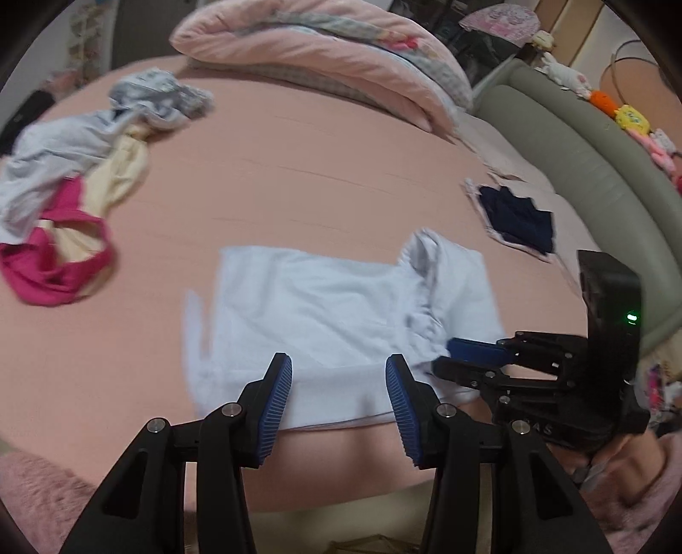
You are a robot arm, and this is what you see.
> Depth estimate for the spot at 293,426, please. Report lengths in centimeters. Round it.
about 15cm
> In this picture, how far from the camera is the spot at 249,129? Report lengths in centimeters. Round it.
about 36cm
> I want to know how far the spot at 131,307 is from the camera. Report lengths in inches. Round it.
about 6in
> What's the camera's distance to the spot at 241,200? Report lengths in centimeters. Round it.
about 26cm
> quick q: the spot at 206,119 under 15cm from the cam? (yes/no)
no
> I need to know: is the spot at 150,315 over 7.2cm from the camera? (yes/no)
yes
